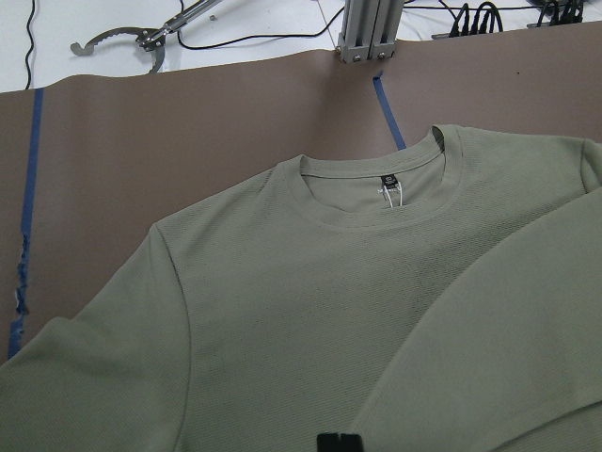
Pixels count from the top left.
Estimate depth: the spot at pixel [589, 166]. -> 48.1 cm.
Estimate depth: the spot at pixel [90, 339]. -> 37.5 cm.
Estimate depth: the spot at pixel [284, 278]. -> 40.7 cm.
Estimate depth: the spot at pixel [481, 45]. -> 57.6 cm.
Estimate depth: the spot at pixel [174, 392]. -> 35.6 cm.
